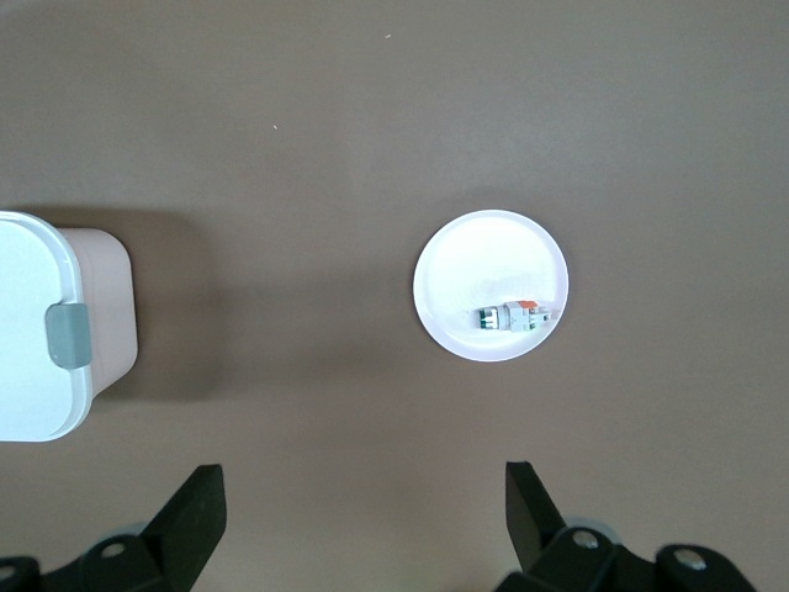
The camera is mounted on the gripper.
<question>Left or right: where is the small white plate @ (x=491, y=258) relative to the jaws?
[A] left
[B] right</question>
<answer>[B] right</answer>
<question>How far past the fingertips, in the pointing direction, is the small white plate?
[A] 43 centimeters
[B] 125 centimeters
[C] 73 centimeters
[D] 214 centimeters</question>
<answer>[A] 43 centimeters</answer>
<question>Vertical misalignment, gripper frame, to the small white plate: how much and which way?
[A] 6 centimeters down
[B] 6 centimeters up</question>
<answer>[B] 6 centimeters up</answer>
